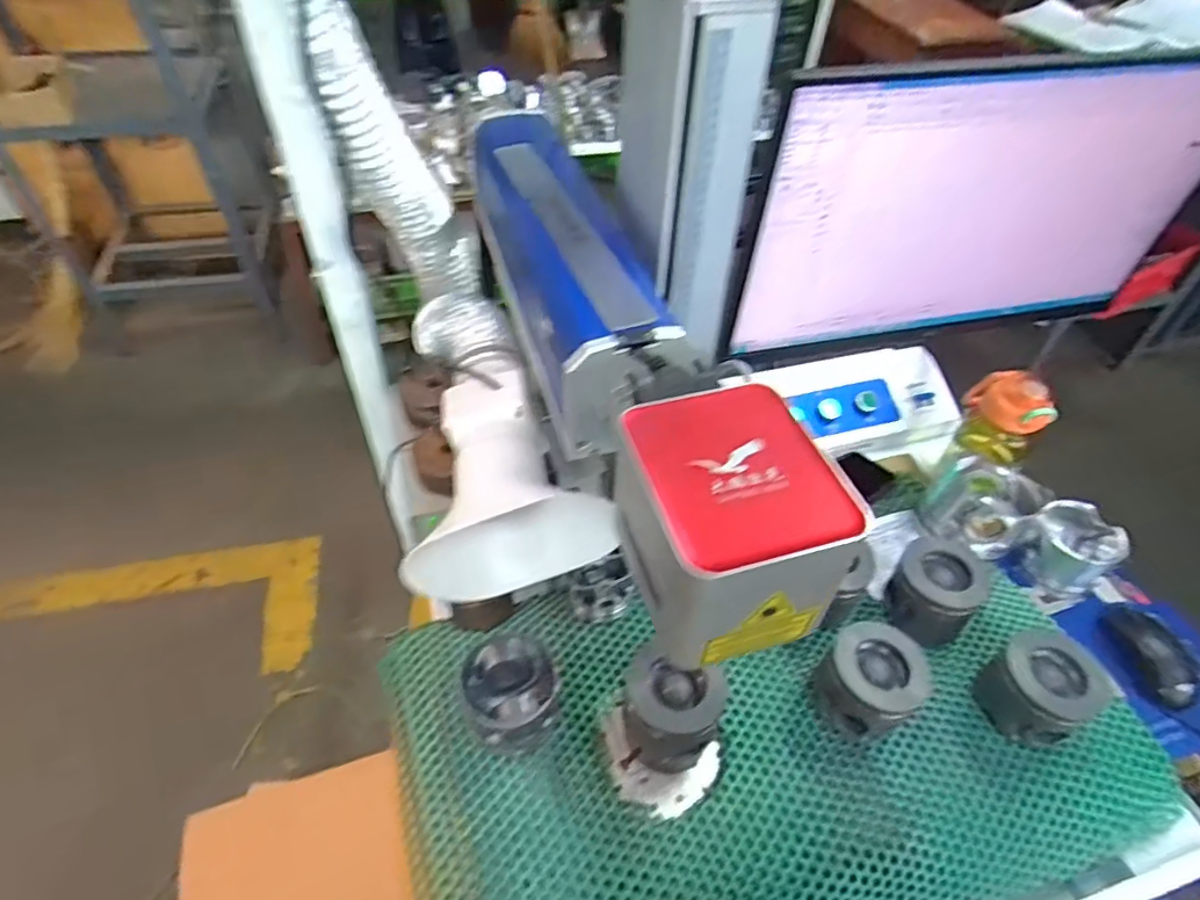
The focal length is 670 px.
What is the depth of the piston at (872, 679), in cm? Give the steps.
Endpoints: (812, 679), (933, 679)
Actual size ~ 11.8 cm
Apparent size = 933 - 812 = 121 px
Depth = focal length * actual size / apparent size = 670 * 11.8 / 121 = 65.3 cm
